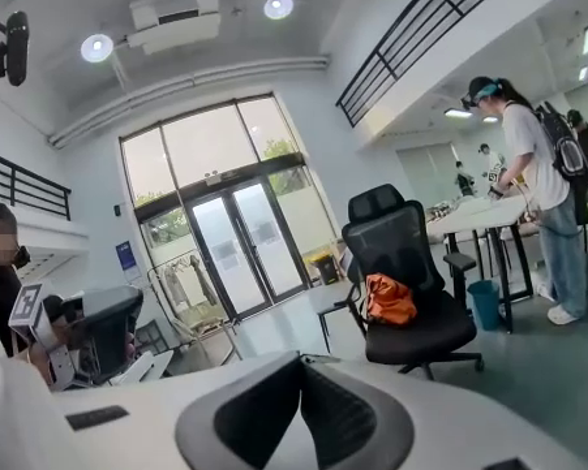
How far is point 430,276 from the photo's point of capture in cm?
100.9

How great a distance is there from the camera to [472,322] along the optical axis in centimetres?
60.1

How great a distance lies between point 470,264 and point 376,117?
3634mm

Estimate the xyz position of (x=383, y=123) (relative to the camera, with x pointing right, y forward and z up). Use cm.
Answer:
(160.7, 318.9, 206.7)

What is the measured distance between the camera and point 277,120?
13.899 ft

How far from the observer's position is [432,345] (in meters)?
0.617

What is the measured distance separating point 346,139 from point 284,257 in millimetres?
2936

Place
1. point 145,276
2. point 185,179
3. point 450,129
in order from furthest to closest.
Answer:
1. point 450,129
2. point 185,179
3. point 145,276

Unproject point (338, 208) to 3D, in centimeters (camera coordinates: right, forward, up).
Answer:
(89.2, 393.1, 53.5)

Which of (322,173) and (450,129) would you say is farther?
(450,129)

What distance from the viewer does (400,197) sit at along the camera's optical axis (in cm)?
110.2

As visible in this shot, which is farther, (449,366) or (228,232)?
(228,232)

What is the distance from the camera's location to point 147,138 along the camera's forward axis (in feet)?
11.301

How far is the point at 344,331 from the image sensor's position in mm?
1834

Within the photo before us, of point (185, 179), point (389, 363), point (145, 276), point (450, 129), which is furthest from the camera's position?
point (450, 129)

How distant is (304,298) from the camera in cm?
343.9

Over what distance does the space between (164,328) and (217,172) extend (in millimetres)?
3067

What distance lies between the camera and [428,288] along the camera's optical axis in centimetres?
101.9

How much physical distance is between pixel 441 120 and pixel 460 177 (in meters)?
1.677

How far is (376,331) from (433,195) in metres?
5.365

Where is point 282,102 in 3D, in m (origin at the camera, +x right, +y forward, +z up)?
(-0.266, 3.992, 2.953)

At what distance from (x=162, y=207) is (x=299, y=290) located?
10.313 feet

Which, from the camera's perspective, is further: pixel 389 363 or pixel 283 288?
pixel 283 288
